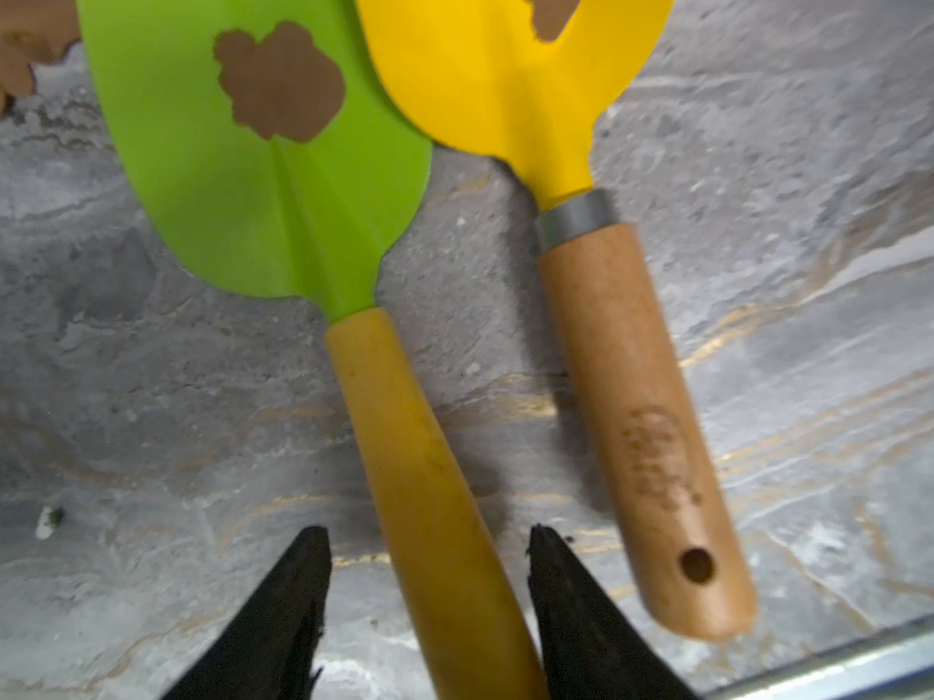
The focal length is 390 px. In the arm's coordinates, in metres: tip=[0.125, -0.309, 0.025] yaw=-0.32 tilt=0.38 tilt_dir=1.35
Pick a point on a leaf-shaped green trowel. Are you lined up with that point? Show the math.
Leaf-shaped green trowel: at (269, 199)
Where the gripper would land: (433, 552)
Offset right in the picture ≈ -0.042 m
Offset up in the picture ≈ 0.082 m
Picture right, in the arm's axes = (cos(yaw), sin(yaw)) = (cos(-0.32), sin(-0.32)) = (0.949, -0.315)
Picture up, in the arm's axes = (-sin(yaw), cos(yaw)) = (0.315, 0.949)
Move = offset right · picture right + offset up · picture up = -0.042 · (0.949, -0.315) + 0.082 · (0.315, 0.949) = (-0.014, 0.091) m
Goal = tip + move = (0.125, -0.309) + (-0.014, 0.091) = (0.111, -0.218) m
Length of the move = √((-0.014)² + 0.091²) = 0.092 m
Lined up (within 0.02 m)? 0.092 ≥ 0.02, so no
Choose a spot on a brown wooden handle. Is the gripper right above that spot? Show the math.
Brown wooden handle: at (634, 397)
Where the gripper would land: (433, 552)
Offset right in the picture ≈ 0.043 m
Offset up in the picture ≈ 0.039 m
Picture right, in the arm's axes = (cos(yaw), sin(yaw)) = (cos(-0.32), sin(-0.32)) = (0.949, -0.315)
Picture up, in the arm's axes = (-sin(yaw), cos(yaw)) = (0.315, 0.949)
Move = offset right · picture right + offset up · picture up = 0.043 · (0.949, -0.315) + 0.039 · (0.315, 0.949) = (0.053, 0.023) m
Goal = tip + move = (0.125, -0.309) + (0.053, 0.023) = (0.178, -0.286) m
Length of the move = √(0.053² + 0.023²) = 0.058 m
Lined up (within 0.02 m)? 0.058 ≥ 0.02, so no
